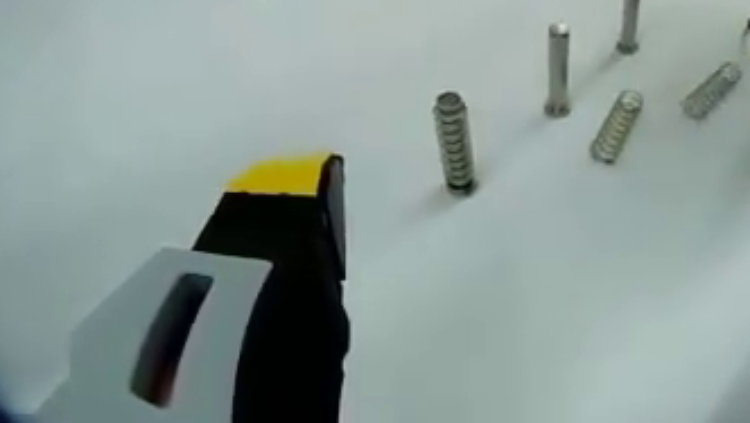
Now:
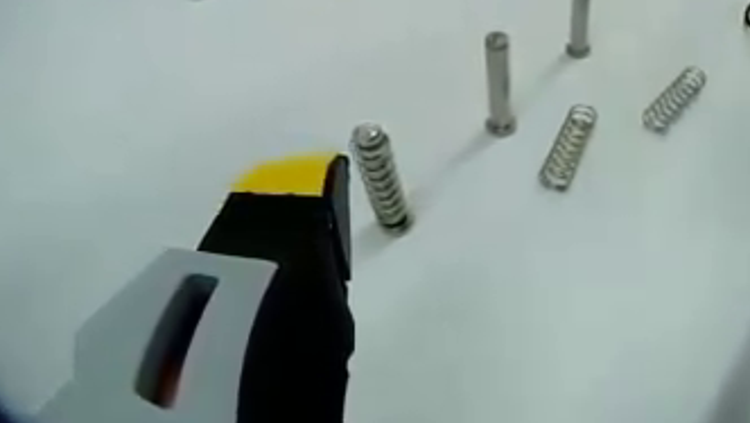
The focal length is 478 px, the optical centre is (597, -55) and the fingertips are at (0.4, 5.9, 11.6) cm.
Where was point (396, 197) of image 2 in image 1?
[465, 162]
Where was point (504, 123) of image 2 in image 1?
[560, 105]
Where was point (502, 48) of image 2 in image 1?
[564, 36]
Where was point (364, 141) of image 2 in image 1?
[446, 106]
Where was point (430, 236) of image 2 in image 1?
[491, 199]
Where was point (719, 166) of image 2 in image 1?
[749, 152]
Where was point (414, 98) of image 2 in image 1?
[474, 82]
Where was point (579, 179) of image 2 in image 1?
[623, 158]
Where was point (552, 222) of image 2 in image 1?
[596, 198]
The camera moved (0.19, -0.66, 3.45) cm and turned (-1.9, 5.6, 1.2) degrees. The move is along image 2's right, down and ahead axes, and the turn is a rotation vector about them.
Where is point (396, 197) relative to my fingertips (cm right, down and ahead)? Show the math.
Match in image 1: (465, 162)
Lens distortion: too large to triangulate
Depth: about 16.3 cm
Right of the camera: about -8.2 cm
Down from the camera: about 10.3 cm
Offset = (right, down, depth) - fingertips = (-8.2, 10.3, 16.3) - (0.4, 5.9, 11.6) = (-8.6, 4.4, 4.7) cm
Would the fingertips close on that exact spot? no
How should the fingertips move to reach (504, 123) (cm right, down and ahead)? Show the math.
Match in image 1: (560, 105)
Lens distortion: too large to triangulate
Depth: about 23.4 cm
Right of the camera: about -4.8 cm
Down from the camera: about 9.3 cm
Offset = (right, down, depth) - fingertips = (-4.8, 9.3, 23.4) - (0.4, 5.9, 11.6) = (-5.2, 3.4, 11.8) cm
Would the fingertips close on that exact spot? no
